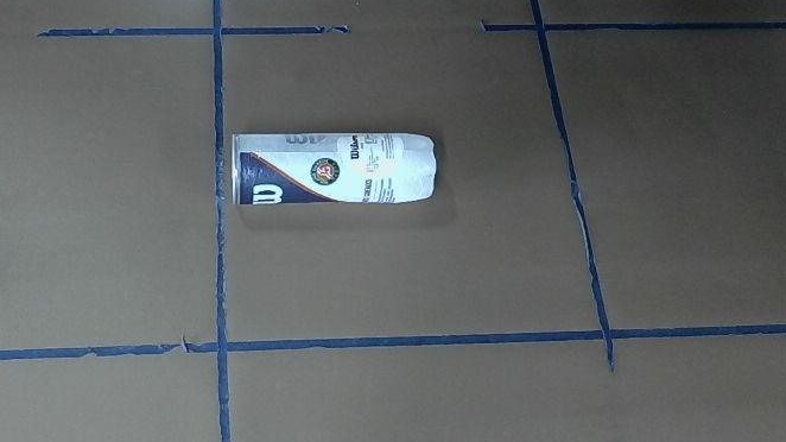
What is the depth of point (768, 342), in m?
0.862
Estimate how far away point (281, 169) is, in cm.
84.4
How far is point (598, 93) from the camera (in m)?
0.982
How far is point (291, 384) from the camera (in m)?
0.818
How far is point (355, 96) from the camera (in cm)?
96.7
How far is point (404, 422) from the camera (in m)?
0.810
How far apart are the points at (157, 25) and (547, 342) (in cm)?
58.2
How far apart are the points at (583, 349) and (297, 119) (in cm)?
40.1
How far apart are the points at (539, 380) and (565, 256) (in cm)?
14.7
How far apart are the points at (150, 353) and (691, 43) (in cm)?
76.1
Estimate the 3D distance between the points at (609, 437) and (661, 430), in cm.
5.4
